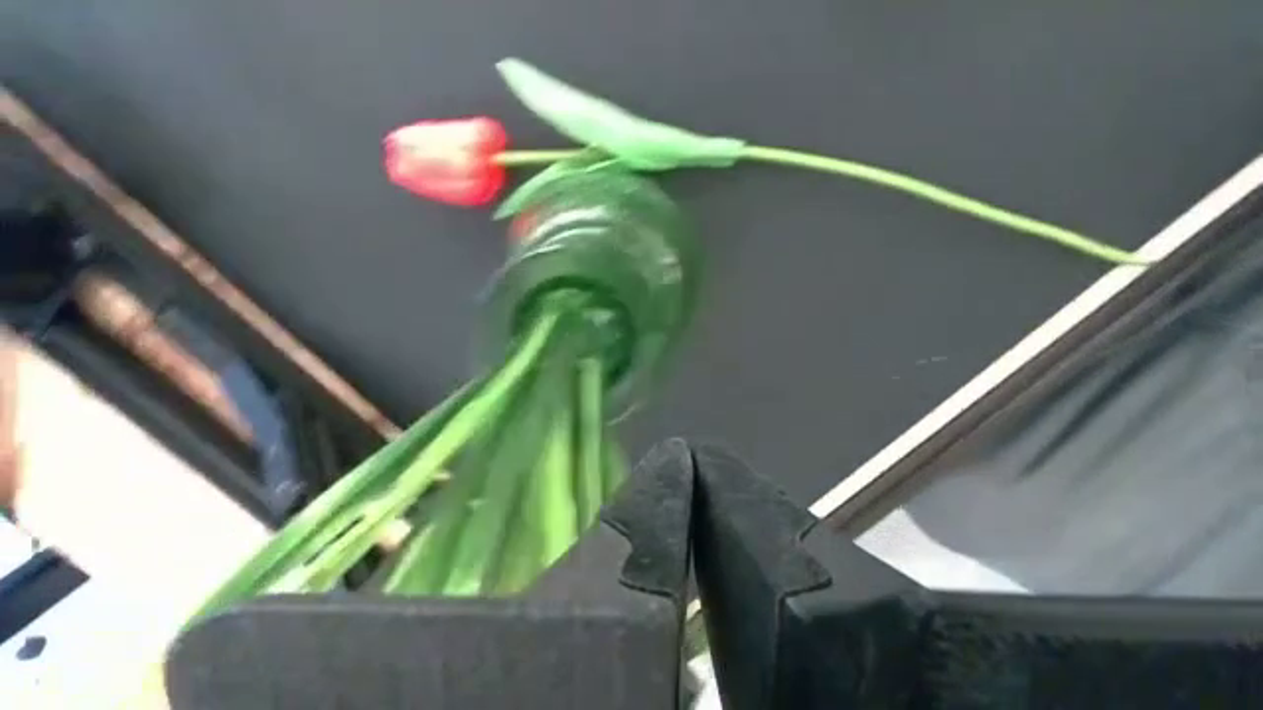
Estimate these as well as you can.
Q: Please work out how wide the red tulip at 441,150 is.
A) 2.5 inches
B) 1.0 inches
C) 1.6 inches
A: C) 1.6 inches
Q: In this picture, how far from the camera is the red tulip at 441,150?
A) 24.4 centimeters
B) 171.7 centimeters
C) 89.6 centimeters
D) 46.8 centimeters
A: A) 24.4 centimeters
